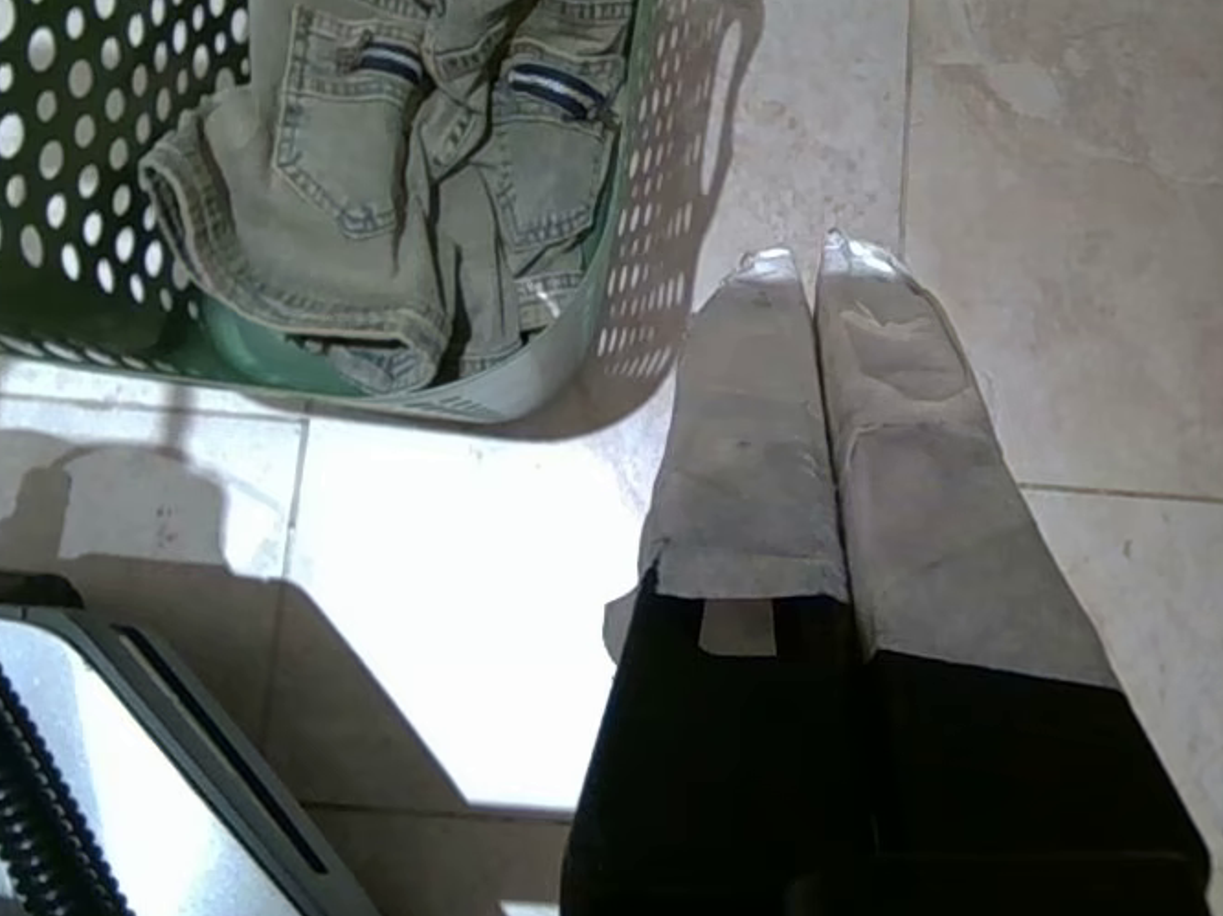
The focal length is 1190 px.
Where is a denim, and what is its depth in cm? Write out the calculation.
Location: (377, 182)
Edges: (251, 72), (607, 169)
Size in the image = √((607 - 251)² + (169 - 72)²) = 369 px
Actual size ≈ 19.8 cm
Distance = focal length · actual size / size in the image = 1190 · 19.8 / 369 = 63.9 cm
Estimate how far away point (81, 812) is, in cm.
40.5
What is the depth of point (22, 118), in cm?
48.8
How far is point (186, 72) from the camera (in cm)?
62.1
